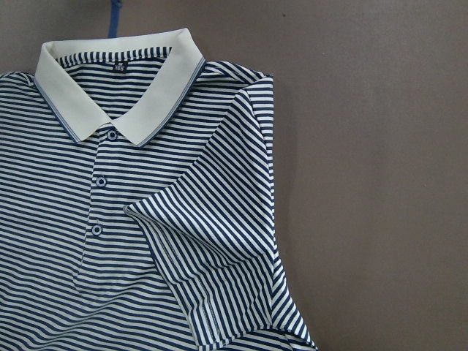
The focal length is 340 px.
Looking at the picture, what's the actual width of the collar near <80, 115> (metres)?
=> roughly 0.11 metres
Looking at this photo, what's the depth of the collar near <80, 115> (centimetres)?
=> roughly 36 centimetres
